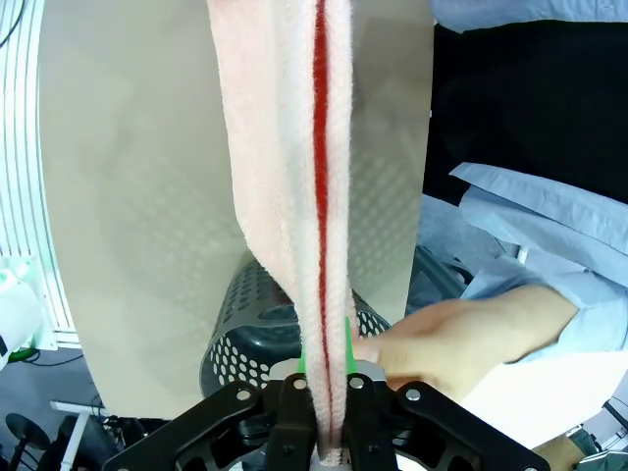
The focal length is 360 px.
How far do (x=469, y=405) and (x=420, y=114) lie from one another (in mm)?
721

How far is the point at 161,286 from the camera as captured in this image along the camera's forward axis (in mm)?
517

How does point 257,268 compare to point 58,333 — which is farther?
point 58,333

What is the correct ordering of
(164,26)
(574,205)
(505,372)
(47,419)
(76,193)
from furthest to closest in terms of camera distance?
(47,419) > (505,372) > (76,193) > (164,26) > (574,205)

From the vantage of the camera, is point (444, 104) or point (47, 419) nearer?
point (444, 104)

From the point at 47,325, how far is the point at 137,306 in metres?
0.362

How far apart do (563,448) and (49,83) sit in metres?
1.956

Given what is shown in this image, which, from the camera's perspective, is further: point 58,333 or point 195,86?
point 58,333

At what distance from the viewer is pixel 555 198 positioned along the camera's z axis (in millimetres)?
340

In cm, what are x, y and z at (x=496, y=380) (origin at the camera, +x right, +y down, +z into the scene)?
(45.7, 35.3, 77.5)

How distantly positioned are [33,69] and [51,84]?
210mm

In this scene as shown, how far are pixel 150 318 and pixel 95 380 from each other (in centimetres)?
20.8

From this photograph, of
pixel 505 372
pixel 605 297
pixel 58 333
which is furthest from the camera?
pixel 505 372

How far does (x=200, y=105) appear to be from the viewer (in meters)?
0.441

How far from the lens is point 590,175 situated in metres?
0.296

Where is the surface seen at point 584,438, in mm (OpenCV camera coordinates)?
(1219, 894, 1093)

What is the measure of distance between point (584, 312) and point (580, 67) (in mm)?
258

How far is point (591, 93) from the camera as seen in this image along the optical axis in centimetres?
27.0

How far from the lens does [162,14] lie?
1.261 ft

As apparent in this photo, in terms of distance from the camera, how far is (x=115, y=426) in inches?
57.84

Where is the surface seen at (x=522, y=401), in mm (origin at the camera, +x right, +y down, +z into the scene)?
(608, 472, 847)

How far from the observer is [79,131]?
1.363 feet

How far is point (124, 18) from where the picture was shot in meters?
0.373
